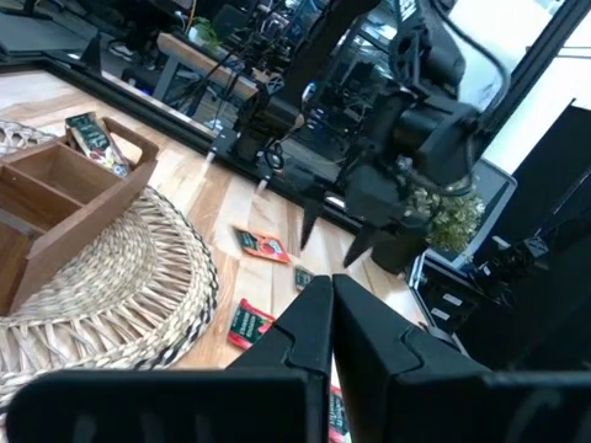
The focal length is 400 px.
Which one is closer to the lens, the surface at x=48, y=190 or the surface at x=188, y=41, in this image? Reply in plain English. The surface at x=48, y=190 is nearer.
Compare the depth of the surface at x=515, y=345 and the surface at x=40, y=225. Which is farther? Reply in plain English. The surface at x=515, y=345 is more distant.
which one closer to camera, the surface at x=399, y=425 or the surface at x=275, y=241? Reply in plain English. The surface at x=399, y=425, I think.
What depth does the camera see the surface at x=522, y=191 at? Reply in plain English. Roughly 269.0 cm.
